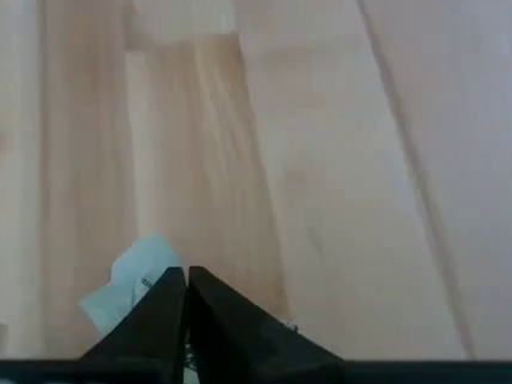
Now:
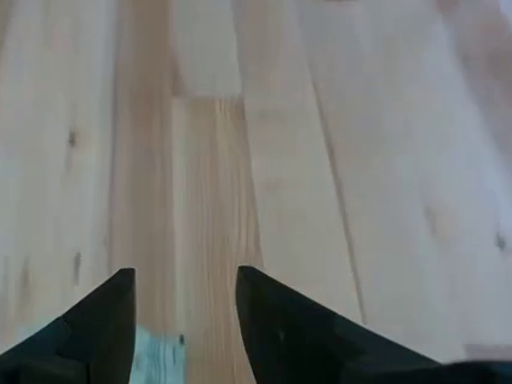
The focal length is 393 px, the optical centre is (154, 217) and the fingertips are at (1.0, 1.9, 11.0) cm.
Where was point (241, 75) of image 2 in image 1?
[233, 3]
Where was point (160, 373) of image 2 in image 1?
out of view
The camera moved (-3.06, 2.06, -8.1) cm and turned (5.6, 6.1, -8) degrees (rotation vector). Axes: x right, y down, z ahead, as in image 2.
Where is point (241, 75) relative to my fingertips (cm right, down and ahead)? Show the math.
Match in image 1: (233, 3)
Lens distortion: small
With the camera's turn undone = (233, 3) rotated by (-5.6, -6.1, 8) degrees = (212, 63)
Disparity in x = 212 − 241 = -29 px
Pixels from centre = 212 − 154 = 58 px
Depth = (focal length × move right − pixels from centre × move ahead) / disparity = (393 × (-3.06) − 58 × (-8.1)) / (-29) = (-1202.58 − (-469.8)) / (-29) = -732.78 / (-29) = 25.3 cm
Right of the camera = (x − centre x) × depth / focal length = (241 − 154) × 25.3 / 393 = 5.6 cm
Down from the camera = (y − centre y) × depth / focal length = (75 − 217) × 25.3 / 393 = -9.1 cm
From the fingertips = (right, down, depth) − fingertips = (5.6, -9.1, 25.3) − (1.0, 1.9, 11.0) = (4.6, -11.0, 14.3) cm
Between the fingers? no
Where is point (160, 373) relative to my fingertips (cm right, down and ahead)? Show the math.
Match in image 1: out of view, so can't triangulate
Depth ≈ 17.3 cm
Right of the camera = (x − centre x) × depth / focal length = (160 − 154) × 17.3 / 393 = 0.3 cm
Down from the camera = (y − centre y) × depth / focal length = (373 − 217) × 17.3 / 393 = 6.9 cm
From the fingertips = (right, down, depth) − fingertips = (0.3, 6.9, 17.3) − (1.0, 1.9, 11.0) = (-0.7, 5.0, 6.3) cm
Between the fingers? no
